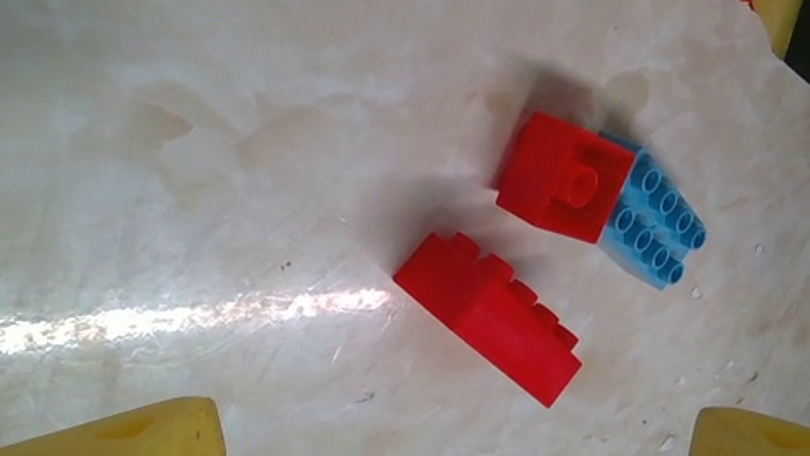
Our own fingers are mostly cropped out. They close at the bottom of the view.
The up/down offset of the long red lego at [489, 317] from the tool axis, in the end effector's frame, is 1.5 inches down.
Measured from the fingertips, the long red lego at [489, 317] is 3.5 inches away.
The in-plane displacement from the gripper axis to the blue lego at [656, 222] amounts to 2.8 inches to the right and 1.6 inches down.
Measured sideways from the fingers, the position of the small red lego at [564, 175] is 1.2 inches to the right.
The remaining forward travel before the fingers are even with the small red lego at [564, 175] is 4.2 inches.
